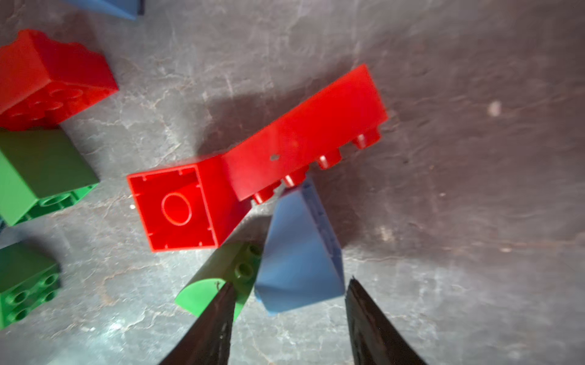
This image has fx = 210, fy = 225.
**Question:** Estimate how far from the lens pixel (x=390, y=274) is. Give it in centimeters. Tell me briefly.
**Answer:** 11.5 cm from the camera.

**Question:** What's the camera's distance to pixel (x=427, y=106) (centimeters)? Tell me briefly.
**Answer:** About 9.3 cm from the camera.

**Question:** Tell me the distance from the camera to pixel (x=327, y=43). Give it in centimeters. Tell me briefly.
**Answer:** Around 9.4 cm.

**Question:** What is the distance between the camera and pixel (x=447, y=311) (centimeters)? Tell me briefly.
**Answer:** Roughly 11.5 cm from the viewpoint.

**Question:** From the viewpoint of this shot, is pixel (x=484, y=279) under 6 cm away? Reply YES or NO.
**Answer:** NO.

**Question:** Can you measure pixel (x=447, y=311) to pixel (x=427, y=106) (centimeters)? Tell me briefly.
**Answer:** Roughly 10.6 cm.

